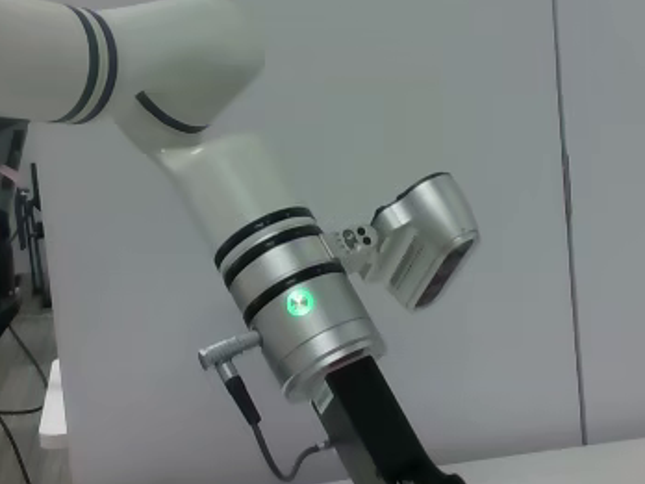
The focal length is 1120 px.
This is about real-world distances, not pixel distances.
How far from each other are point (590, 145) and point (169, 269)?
342 millimetres

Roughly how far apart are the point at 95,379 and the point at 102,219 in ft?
0.399

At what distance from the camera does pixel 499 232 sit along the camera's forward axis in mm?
886

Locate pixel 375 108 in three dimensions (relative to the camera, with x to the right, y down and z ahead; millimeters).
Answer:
(40, -102, 853)

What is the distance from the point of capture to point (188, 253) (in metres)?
0.847

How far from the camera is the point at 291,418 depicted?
0.883m

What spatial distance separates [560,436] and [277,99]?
36.0 centimetres

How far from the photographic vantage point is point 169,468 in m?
0.874

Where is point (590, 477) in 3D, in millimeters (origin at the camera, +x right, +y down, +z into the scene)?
(189, 166, 803)

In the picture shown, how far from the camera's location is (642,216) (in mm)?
900

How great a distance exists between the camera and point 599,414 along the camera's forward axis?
927mm

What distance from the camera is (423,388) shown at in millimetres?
901

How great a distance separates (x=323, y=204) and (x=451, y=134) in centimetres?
11.3

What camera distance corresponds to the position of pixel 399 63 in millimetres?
850

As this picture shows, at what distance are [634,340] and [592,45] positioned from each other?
24.3 cm

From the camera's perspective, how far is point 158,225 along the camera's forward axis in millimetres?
840

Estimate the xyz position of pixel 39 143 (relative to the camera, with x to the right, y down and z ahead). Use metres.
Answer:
(-0.206, -0.072, 0.820)

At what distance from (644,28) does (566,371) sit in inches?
11.04
